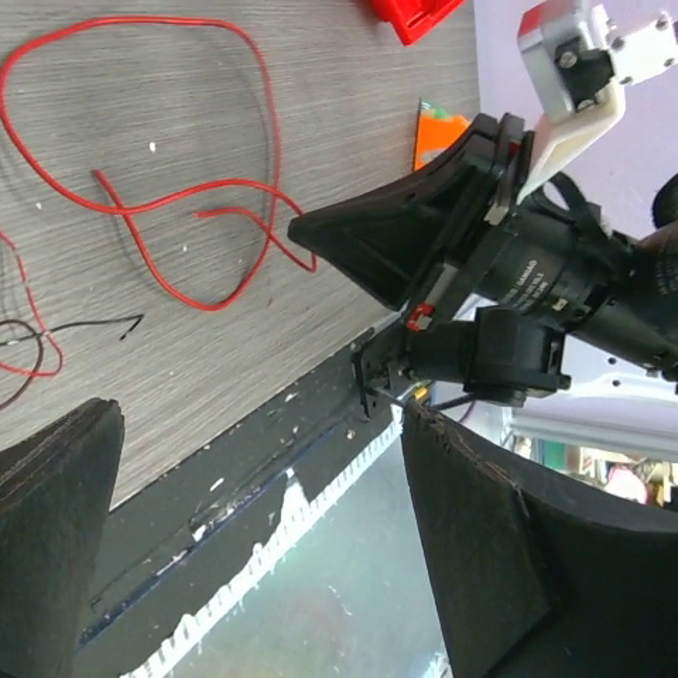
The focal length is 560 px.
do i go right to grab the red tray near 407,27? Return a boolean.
true
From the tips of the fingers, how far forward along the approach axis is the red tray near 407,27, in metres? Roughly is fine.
It's 0.41 metres.
